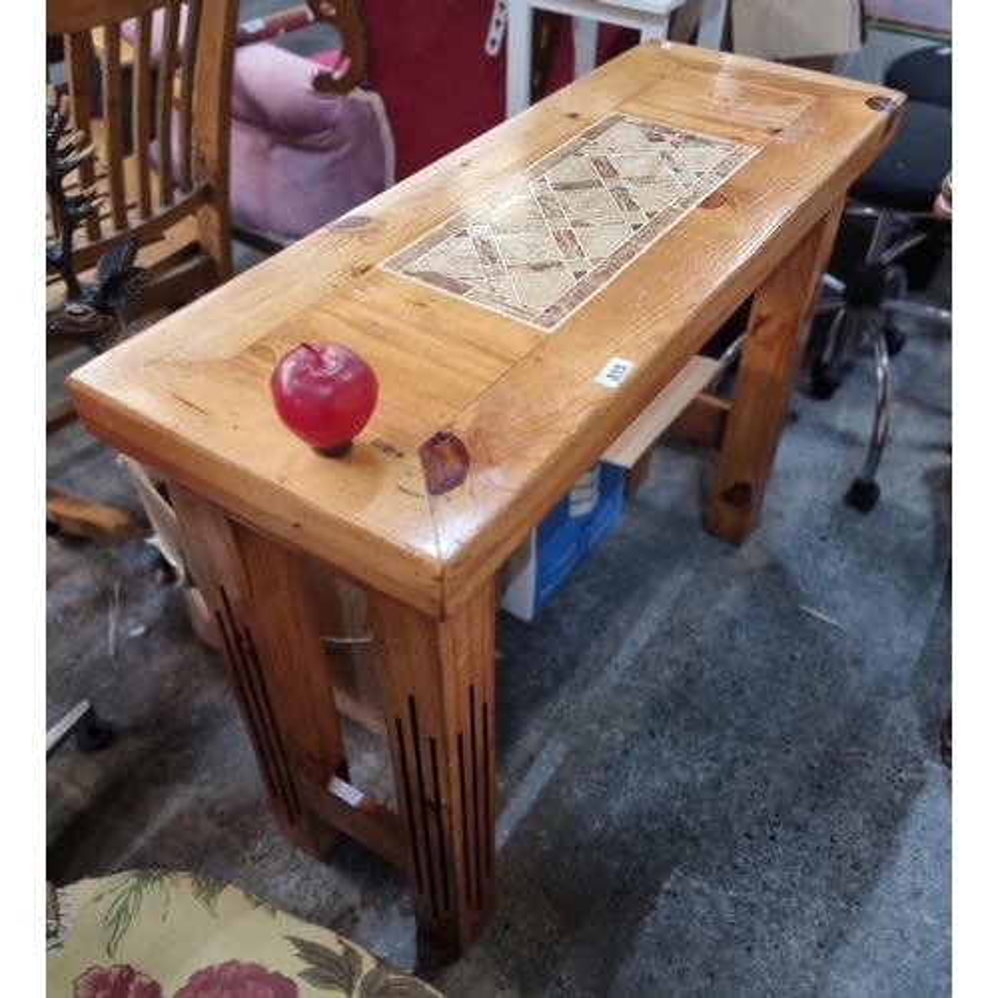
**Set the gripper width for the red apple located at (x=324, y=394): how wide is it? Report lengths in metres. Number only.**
0.09

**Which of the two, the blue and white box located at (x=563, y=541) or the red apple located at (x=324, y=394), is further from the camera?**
blue and white box

